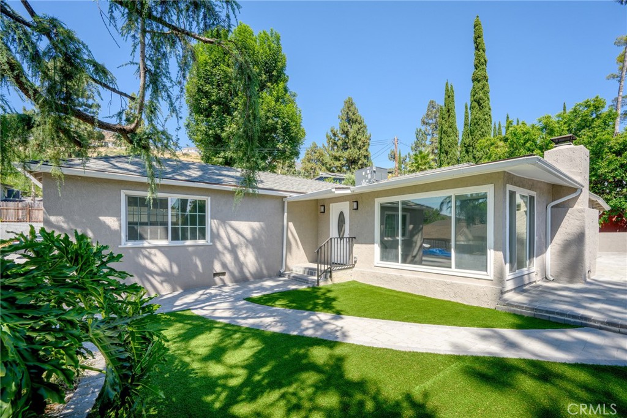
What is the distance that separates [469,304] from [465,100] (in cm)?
2552

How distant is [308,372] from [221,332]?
2.20m

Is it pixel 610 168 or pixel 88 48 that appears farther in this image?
pixel 610 168

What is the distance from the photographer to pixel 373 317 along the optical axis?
19.3 feet

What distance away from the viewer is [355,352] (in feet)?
13.8

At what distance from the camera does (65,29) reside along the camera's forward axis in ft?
16.0

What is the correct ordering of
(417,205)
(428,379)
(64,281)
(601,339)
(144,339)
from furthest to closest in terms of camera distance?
(417,205)
(601,339)
(428,379)
(144,339)
(64,281)

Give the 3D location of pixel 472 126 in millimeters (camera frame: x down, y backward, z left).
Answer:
(-6692, -22469, -12911)

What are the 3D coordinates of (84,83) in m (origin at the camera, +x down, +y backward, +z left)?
(-2.41, -5.33, 4.41)

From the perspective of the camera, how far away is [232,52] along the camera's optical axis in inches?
225

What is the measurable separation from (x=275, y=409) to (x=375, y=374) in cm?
137

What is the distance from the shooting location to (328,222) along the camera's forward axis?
1127 cm

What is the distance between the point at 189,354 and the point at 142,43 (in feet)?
18.7

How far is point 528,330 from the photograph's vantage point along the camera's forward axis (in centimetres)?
495

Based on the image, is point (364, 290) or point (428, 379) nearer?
point (428, 379)

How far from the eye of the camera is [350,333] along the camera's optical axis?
4.98 m

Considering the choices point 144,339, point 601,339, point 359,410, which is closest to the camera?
point 144,339

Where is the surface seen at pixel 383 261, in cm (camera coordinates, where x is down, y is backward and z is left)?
(167, -880, -223)

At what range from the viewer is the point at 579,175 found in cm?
790

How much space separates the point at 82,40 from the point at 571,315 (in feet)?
34.4

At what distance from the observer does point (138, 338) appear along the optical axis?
2346 mm

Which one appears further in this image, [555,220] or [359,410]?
[555,220]

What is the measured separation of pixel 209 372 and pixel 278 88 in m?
19.3
